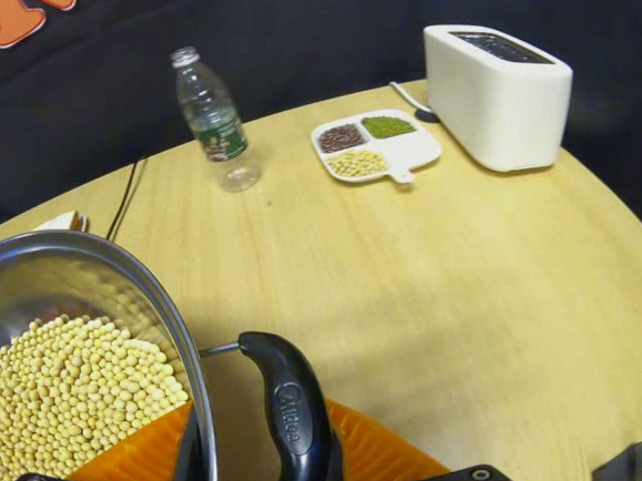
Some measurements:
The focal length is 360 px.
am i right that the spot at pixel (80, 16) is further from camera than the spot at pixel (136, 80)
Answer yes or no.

No.

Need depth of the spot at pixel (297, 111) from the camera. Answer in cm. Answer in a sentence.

The camera is separated from the spot at pixel (297, 111) by 62.9 centimetres.

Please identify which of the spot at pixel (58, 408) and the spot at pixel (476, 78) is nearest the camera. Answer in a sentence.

Between the spot at pixel (58, 408) and the spot at pixel (476, 78), the one closer to the camera is the spot at pixel (58, 408).

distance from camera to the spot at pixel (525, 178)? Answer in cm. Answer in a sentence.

The picture puts the spot at pixel (525, 178) at a depth of 40.6 centimetres.

